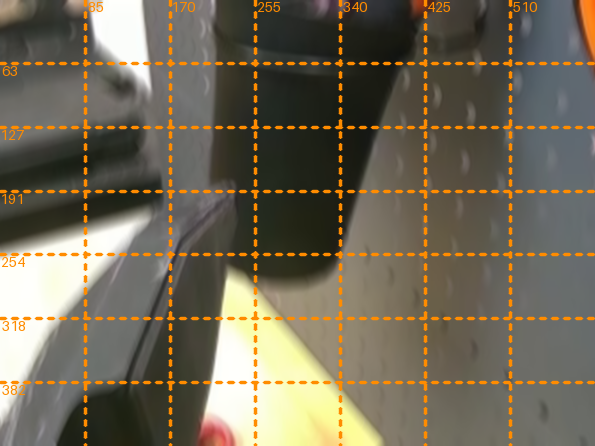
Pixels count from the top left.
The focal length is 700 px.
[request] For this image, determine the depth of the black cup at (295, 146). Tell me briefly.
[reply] Close to 268 millimeters.
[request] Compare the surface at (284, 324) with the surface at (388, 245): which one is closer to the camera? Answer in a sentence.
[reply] The surface at (388, 245) is nearer.
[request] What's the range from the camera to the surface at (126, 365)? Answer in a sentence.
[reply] It's about 86 millimeters away.
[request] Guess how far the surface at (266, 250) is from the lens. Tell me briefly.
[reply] About 293 millimeters.
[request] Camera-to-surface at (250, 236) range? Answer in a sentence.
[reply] The depth is 291 millimeters.
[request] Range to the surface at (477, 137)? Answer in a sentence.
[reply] The surface at (477, 137) sits about 309 millimeters away.
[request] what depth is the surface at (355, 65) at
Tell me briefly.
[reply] 251 millimeters.
